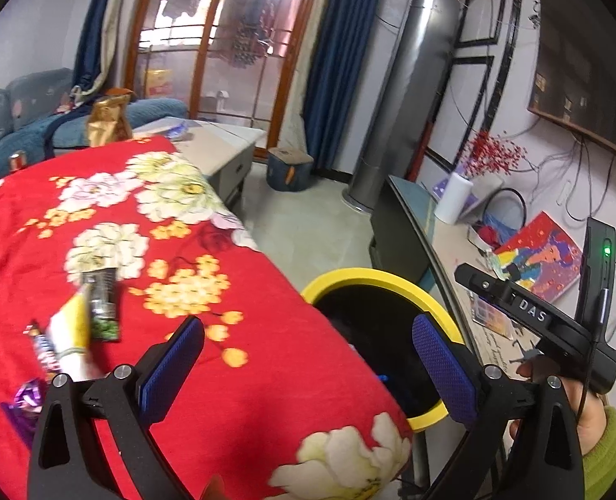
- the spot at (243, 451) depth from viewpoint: 12.8 cm
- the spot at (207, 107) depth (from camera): 199.3 cm
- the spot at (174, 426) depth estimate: 12.9 cm
